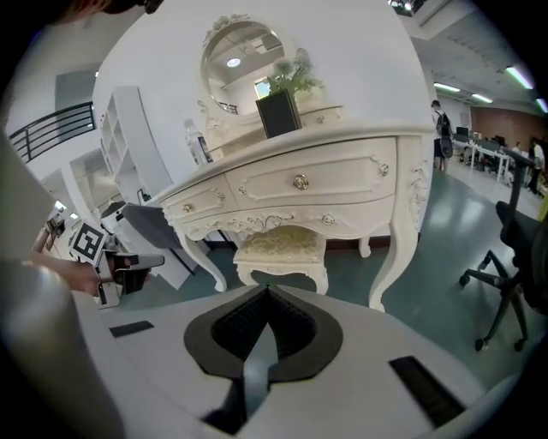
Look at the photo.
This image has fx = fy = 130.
depth of the stool at [282, 251]	45 centimetres
which nearer the spot at pixel [350, 245] vs the spot at pixel [380, 164]	The spot at pixel [380, 164]
3D dist the spot at pixel [350, 245] to the stool at [282, 251]	62 centimetres
